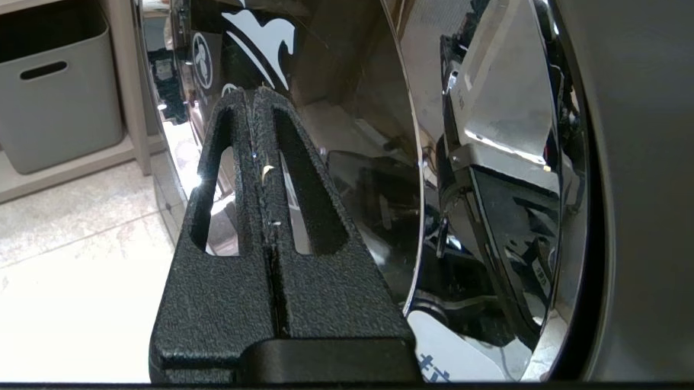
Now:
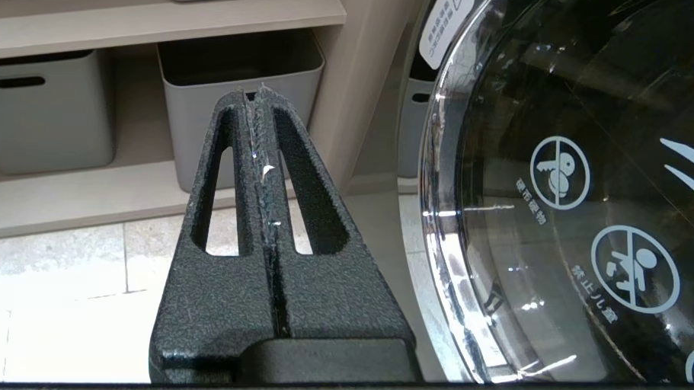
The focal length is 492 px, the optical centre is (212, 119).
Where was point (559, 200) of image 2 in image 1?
[209, 84]
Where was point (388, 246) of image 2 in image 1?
[165, 170]
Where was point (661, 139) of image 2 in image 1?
[222, 15]
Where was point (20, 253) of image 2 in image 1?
out of view
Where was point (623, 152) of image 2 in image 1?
[216, 32]
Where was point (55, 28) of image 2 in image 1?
out of view
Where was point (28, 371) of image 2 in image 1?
out of view
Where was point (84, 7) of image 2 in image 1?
out of view
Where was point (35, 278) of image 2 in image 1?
out of view
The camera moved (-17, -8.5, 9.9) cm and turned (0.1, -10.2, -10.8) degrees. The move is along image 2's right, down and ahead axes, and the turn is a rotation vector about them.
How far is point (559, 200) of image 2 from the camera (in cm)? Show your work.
In image 1: (209, 84)
Lens distortion: small
Without the rotation = (209, 84) rotated by (-0.1, 10.2, 10.8) degrees = (304, 93)
Shift in x = 304 - 559 = -255 px
Pixels from centre = 304 - 212 = 92 px
Depth = (focal length × move right - pixels from centre × move ahead) / shift = (492 × (-17) - 92 × 9.9) / (-255) = (-8364 - 910.8) / (-255) = -9274.8 / (-255) = 36.4 cm
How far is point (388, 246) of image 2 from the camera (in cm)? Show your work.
In image 1: (165, 170)
Lens distortion: small
Without the rotation = (165, 170) rotated by (-0.1, 10.2, 10.8) degrees = (244, 169)
Shift in x = 244 - 388 = -144 px
Pixels from centre = 244 - 212 = 32 px
Depth = (focal length × move right - pixels from centre × move ahead) / shift = (492 × (-17) - 32 × 9.9) / (-144) = (-8364 - 316.8) / (-144) = -8680.8 / (-144) = 60.3 cm
